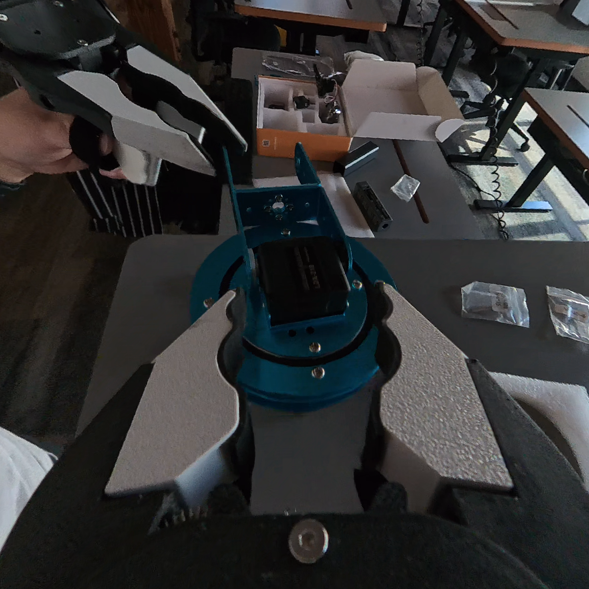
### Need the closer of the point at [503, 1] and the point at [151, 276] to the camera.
the point at [151, 276]

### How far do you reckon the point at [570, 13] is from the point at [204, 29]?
about 93.9 in

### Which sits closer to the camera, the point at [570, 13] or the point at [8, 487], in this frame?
the point at [8, 487]

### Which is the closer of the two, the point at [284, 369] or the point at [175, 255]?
the point at [284, 369]

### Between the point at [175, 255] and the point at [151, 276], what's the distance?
about 1.1 in

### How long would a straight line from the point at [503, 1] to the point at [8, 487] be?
about 127.8 in

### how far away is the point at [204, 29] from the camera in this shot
about 81.6 in

